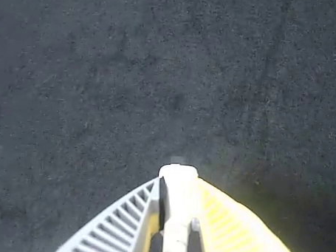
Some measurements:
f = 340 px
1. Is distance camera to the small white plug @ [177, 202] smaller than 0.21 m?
yes
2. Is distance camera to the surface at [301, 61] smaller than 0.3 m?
yes
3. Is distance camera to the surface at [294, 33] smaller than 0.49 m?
yes
